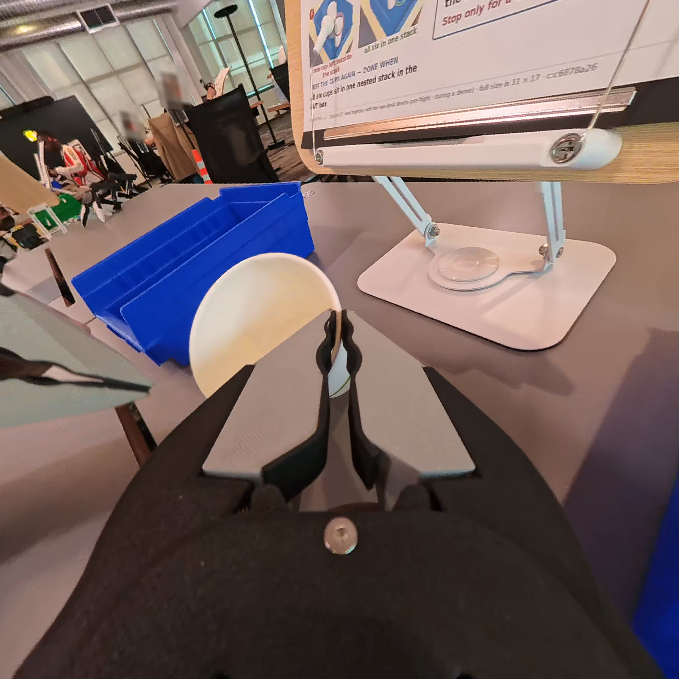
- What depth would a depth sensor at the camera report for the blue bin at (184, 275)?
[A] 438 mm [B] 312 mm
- B
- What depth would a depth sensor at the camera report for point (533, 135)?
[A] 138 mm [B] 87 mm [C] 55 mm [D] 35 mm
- A
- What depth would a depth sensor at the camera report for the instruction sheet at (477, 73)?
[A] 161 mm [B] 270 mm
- A
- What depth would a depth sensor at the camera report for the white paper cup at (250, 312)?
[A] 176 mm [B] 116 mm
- A
